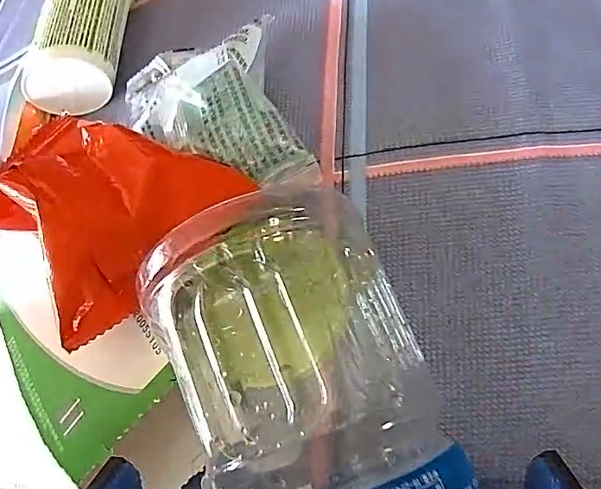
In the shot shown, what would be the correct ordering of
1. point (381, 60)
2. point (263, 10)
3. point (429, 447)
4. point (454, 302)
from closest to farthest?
point (429, 447) < point (454, 302) < point (381, 60) < point (263, 10)

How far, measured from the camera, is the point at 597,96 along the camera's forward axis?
16.7 centimetres

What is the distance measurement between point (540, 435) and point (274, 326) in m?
0.088

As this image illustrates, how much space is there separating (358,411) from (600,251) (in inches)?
3.90

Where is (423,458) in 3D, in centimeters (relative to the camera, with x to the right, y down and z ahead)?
(2.6, 4.5, 10.4)

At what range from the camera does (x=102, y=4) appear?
25.0 cm

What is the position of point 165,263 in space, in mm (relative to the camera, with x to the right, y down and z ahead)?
(-33, 4, 127)

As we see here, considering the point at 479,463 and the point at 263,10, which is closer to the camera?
the point at 479,463

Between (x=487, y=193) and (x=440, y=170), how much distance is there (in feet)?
0.062

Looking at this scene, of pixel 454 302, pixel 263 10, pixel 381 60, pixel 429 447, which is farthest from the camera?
pixel 263 10

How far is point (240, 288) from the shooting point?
11.9 centimetres

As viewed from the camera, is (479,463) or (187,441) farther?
(187,441)

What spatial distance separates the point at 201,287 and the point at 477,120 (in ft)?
0.390

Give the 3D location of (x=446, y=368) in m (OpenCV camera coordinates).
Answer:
(0.045, 0.038, 0.157)

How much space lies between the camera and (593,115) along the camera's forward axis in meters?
0.166

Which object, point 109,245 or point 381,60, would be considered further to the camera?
point 381,60

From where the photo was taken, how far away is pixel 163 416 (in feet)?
0.532

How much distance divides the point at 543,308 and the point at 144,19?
262 millimetres

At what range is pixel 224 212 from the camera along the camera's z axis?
0.427ft

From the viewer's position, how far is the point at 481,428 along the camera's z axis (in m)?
0.146

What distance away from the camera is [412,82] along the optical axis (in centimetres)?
19.8

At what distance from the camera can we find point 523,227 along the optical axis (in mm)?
162

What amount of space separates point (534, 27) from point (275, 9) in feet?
0.399
